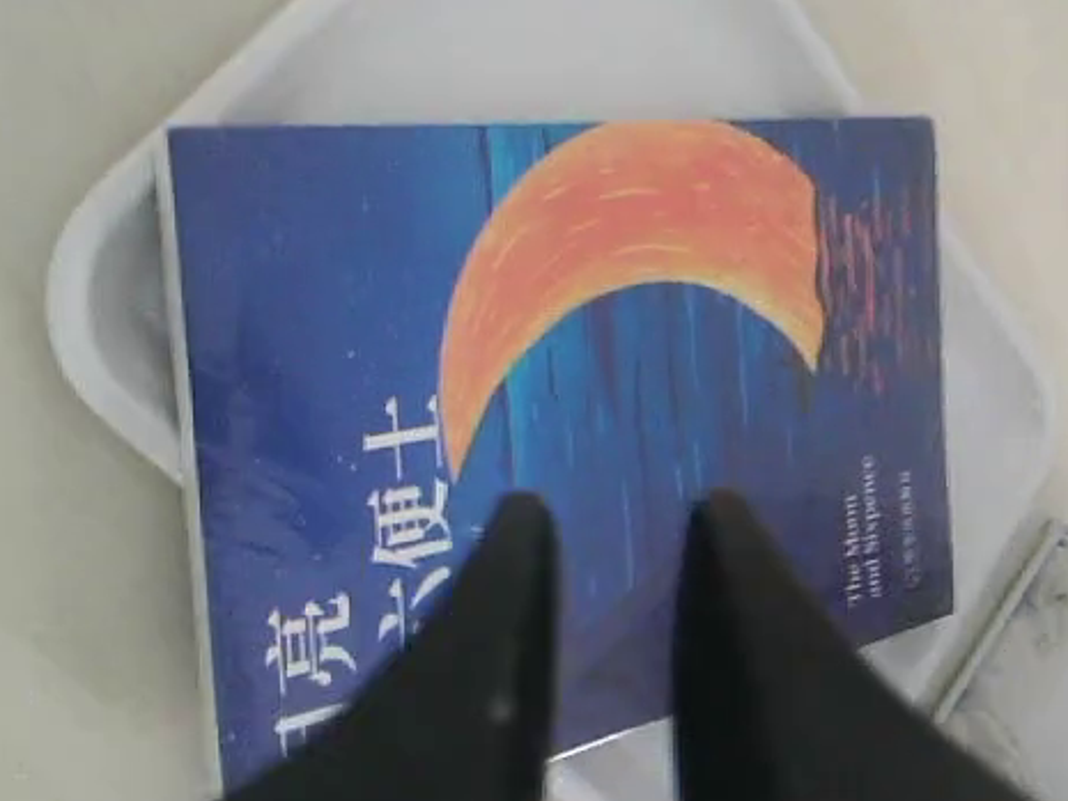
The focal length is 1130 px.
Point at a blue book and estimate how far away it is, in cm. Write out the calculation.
Location: (618, 320)
Opposite edges: (546, 125), (573, 749)
Size in the image = sqrt((573 - 546)**2 + (749 - 125)**2) = 625 px
Actual size ~ 14.5 cm
Distance from the camera = focal length * actual size / size in the image = 1130 * 14.5 / 625 = 26.2 cm
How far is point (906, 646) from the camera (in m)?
0.353
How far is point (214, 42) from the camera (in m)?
0.240
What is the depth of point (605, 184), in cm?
26.4
